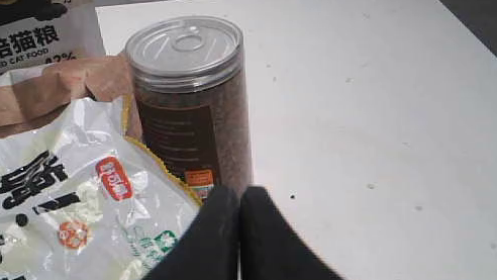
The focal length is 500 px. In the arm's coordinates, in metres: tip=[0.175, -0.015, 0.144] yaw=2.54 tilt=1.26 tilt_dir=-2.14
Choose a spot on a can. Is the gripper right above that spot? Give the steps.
Can: at (190, 92)
Where the gripper would land: below the picture
Offset right in the picture ≈ -0.027 m
Offset up in the picture ≈ 0.147 m
Picture right, in the arm's axes = (cos(yaw), sin(yaw)) = (cos(2.54), sin(2.54)) = (-0.824, 0.566)
Picture up, in the arm's axes = (-sin(yaw), cos(yaw)) = (-0.566, -0.824)
Move = offset right × picture right + offset up × picture up = -0.027 × (-0.824, 0.566) + 0.147 × (-0.566, -0.824) = (-0.061, -0.136) m
Goal = tip + move = (0.175, -0.015) + (-0.061, -0.136) = (0.114, -0.151) m
Length of the move = √((-0.061)² + (-0.136)²) = 0.149 m
Lined up (within 0.02 m)? 0.149 ≥ 0.02, so no
